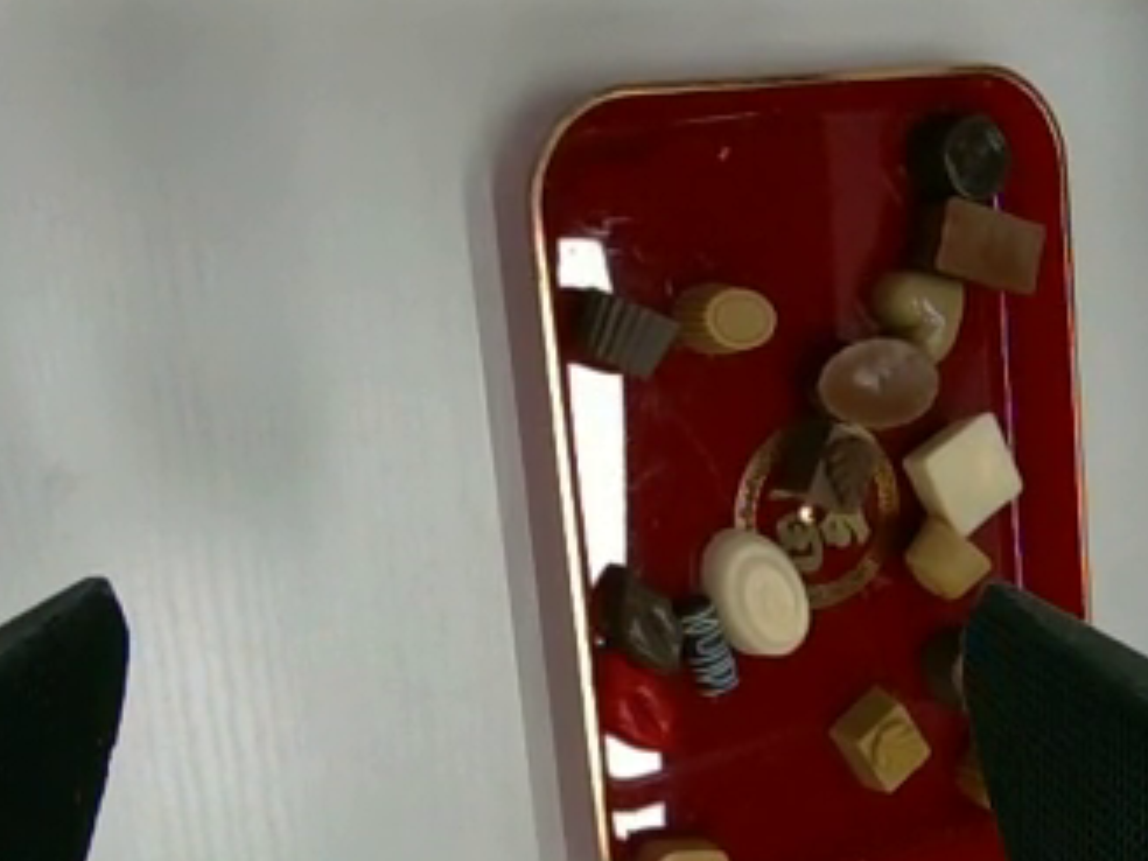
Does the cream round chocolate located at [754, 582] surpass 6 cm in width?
no
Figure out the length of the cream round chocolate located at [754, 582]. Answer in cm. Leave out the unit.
3.7
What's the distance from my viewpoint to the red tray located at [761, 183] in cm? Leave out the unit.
37.6
